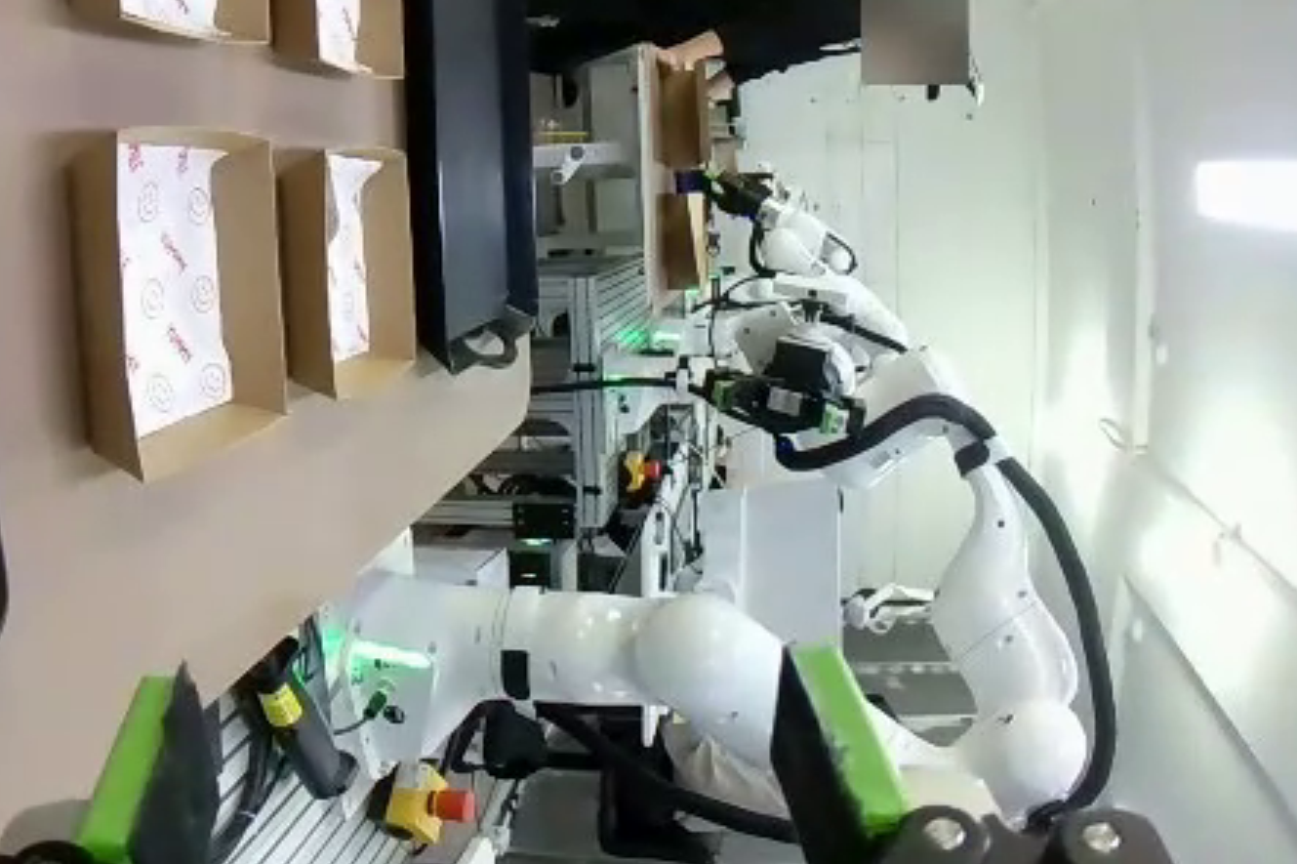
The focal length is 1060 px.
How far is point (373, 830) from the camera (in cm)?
104.7
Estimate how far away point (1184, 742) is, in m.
2.93
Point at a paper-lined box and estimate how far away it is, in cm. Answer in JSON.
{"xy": [171, 203], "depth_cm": 48.5}
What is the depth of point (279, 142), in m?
0.60
